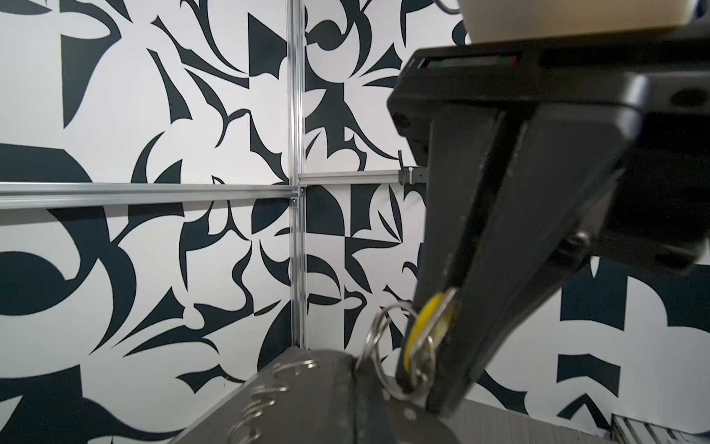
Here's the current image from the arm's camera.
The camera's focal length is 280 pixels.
Is it the point at x=410, y=38 or the point at x=627, y=337 that's closer to the camera?
Going with the point at x=627, y=337.

What depth would a depth sensor at the camera report for the point at x=444, y=206, in m?
Somewhere near 0.078 m.

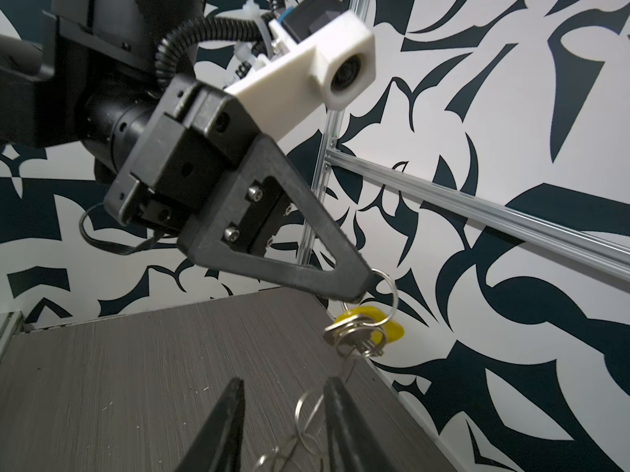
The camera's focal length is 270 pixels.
Is it the point at x=531, y=20 or the point at x=321, y=367 that's closer to the camera?
Going with the point at x=531, y=20.

What depth would a depth sensor at the camera report for the point at x=441, y=380, in m?
Somewhere near 0.556 m.

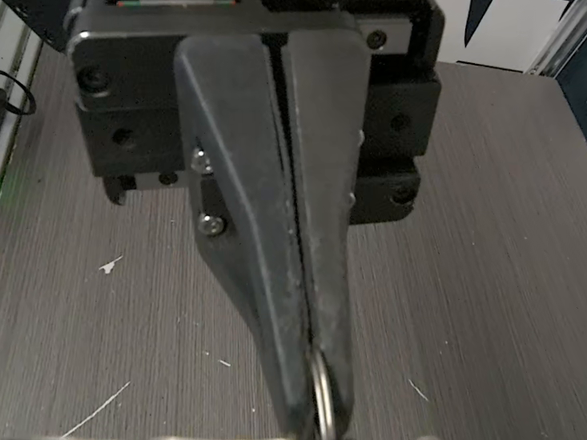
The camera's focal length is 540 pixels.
Is it the point at x=130, y=74 or the point at x=293, y=290 that's closer to the camera?
Going with the point at x=293, y=290.

What depth would a depth sensor at the camera report for the point at x=451, y=299, in m?
Somewhere near 0.549 m.

